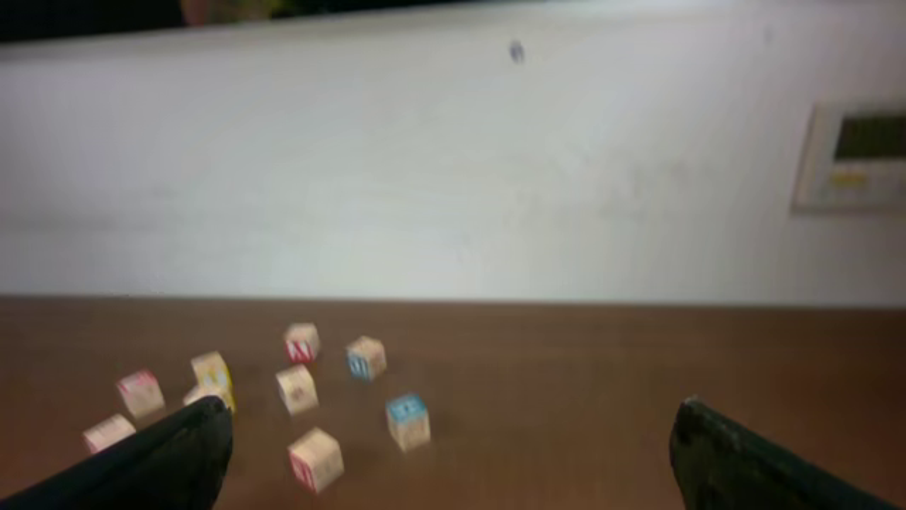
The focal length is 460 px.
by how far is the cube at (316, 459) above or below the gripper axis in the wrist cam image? Jog 23.5 centimeters down.
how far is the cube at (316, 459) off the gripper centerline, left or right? I'd say 10.9 centimeters left.
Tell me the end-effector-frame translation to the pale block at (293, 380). Go 16.1 centimeters left, 24.3 centimeters down and 30.1 centimeters forward.
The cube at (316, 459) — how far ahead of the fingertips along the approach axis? 19.6 centimeters ahead.
